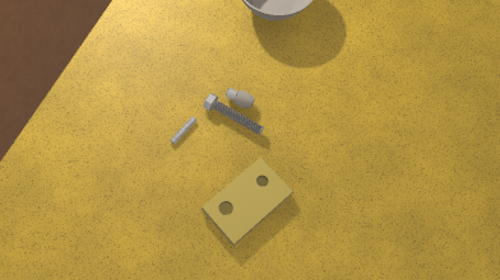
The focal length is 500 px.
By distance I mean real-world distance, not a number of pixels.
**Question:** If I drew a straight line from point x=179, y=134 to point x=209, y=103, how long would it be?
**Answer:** 51 mm

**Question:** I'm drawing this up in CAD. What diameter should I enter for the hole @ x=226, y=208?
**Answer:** 16 mm

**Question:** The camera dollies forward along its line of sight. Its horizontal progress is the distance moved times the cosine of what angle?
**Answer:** 69 degrees

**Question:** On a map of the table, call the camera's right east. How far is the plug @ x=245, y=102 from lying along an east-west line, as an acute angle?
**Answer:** 26 degrees

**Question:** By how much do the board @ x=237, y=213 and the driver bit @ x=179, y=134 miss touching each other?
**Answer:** 80 mm

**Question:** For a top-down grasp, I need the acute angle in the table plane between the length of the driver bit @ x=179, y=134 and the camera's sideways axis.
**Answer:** 51 degrees

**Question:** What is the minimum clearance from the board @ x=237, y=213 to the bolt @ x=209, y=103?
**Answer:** 29 mm

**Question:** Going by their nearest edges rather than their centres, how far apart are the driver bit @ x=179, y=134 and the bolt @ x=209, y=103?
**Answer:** 16 mm

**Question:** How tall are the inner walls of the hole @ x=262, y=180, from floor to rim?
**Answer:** 10 mm

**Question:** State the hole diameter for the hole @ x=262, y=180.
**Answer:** 14 mm

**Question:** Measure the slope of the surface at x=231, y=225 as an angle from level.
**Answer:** 1 degree

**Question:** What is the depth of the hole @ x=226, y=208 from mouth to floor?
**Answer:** 8 mm

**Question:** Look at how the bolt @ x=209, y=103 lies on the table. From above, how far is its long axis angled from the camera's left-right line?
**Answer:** 31 degrees

